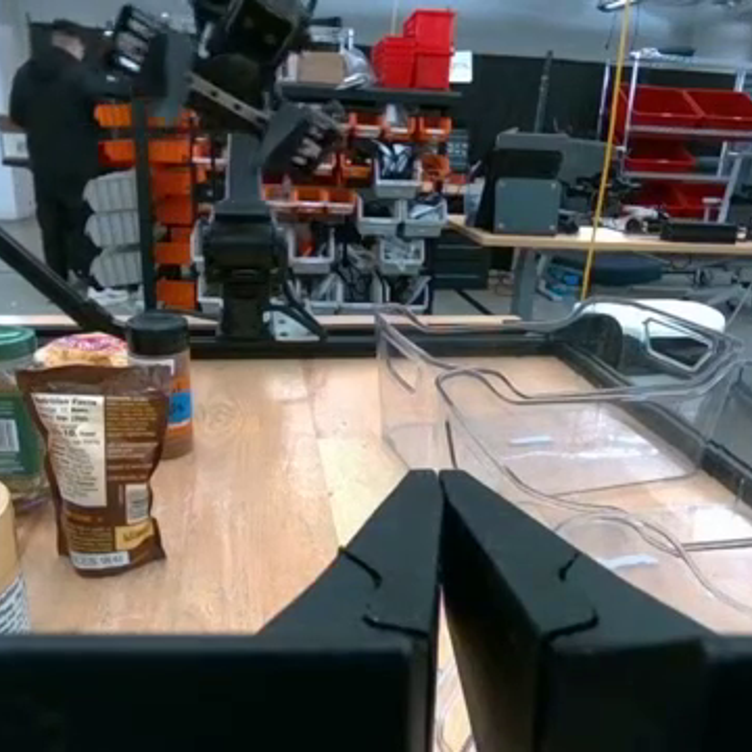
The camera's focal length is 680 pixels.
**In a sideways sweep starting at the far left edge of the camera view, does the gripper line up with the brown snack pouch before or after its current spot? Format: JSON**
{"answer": "before"}

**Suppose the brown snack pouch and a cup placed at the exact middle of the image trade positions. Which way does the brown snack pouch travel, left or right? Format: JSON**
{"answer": "right"}

